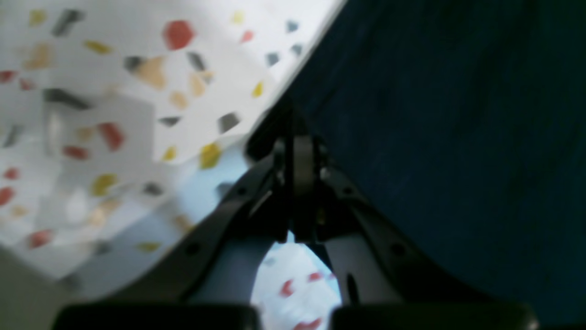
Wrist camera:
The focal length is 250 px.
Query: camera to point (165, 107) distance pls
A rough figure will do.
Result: 0.12 m
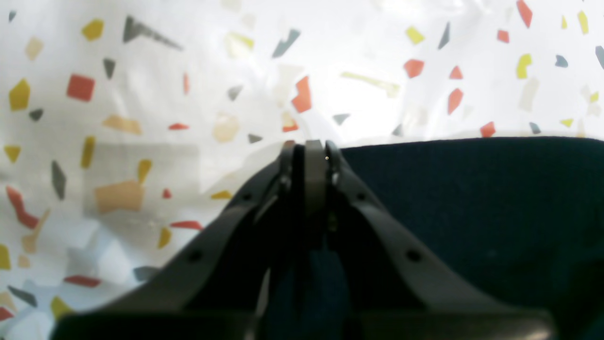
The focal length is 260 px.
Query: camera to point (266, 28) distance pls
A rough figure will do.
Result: 0.10 m
